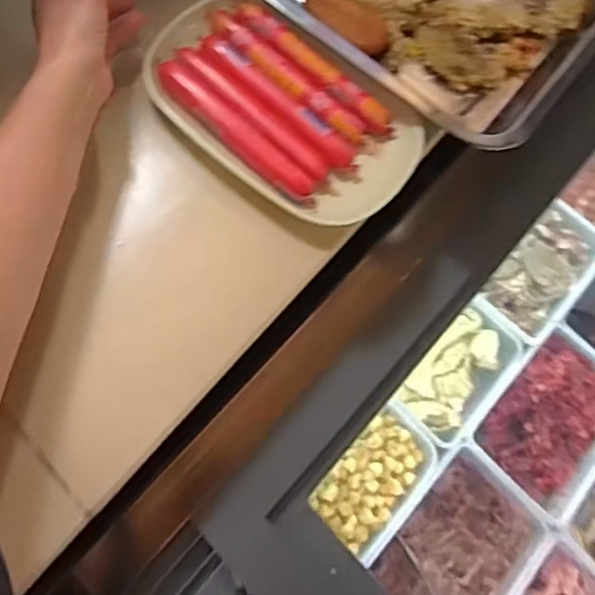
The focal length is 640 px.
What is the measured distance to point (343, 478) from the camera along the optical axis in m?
0.776

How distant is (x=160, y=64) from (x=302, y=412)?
30.7 cm

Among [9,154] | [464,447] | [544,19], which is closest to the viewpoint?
[9,154]

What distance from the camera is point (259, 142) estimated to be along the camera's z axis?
475 millimetres

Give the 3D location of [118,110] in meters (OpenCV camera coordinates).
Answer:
(-0.145, -0.152, 0.486)

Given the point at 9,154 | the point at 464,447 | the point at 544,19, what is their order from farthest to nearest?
the point at 464,447
the point at 544,19
the point at 9,154

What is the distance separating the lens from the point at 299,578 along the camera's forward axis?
544mm

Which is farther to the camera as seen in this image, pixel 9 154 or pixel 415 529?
pixel 415 529

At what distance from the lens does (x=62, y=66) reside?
366mm

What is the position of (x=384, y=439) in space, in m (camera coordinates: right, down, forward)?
(0.093, 0.143, 0.805)

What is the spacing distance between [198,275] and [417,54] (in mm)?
272

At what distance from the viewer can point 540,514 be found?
2.584ft

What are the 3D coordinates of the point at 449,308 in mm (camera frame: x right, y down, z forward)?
(133, 0, 612)

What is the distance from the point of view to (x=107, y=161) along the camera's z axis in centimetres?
47.7

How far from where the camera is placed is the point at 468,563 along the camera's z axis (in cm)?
80.2

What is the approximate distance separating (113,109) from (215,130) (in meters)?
0.089

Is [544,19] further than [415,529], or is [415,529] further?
[415,529]

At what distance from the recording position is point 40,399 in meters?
0.435

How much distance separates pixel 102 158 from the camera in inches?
18.76

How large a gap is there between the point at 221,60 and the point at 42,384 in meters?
0.272

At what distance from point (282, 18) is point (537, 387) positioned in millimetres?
551

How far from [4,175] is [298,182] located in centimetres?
21.2

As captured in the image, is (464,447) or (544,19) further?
(464,447)
